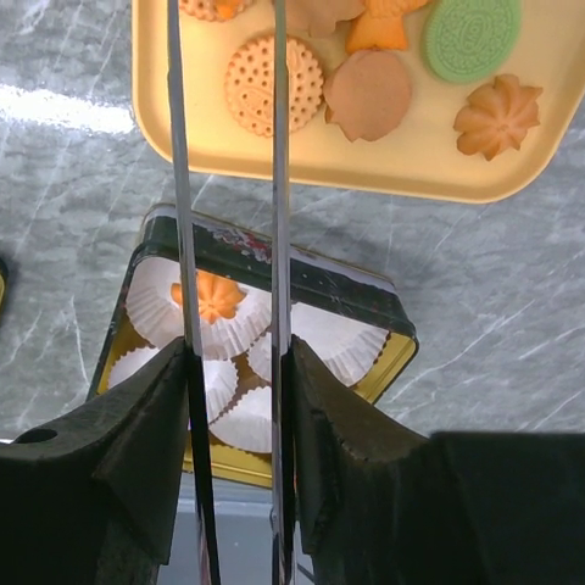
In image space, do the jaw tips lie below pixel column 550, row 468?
No.
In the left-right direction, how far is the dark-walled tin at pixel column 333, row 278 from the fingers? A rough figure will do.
Something like 5cm to the right.
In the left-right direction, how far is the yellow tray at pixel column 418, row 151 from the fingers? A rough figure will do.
Something like 9cm to the right.
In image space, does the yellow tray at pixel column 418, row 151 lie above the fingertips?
Yes.
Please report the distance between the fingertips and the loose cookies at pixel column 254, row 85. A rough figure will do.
14cm.
